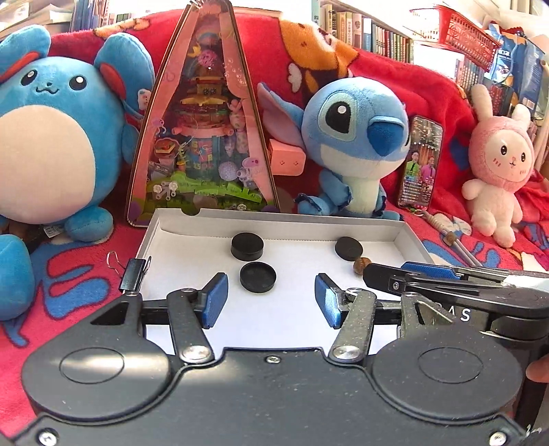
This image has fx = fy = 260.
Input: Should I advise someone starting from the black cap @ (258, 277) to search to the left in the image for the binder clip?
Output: yes
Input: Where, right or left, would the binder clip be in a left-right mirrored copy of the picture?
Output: right
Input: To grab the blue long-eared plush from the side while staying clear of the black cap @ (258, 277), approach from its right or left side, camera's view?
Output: right
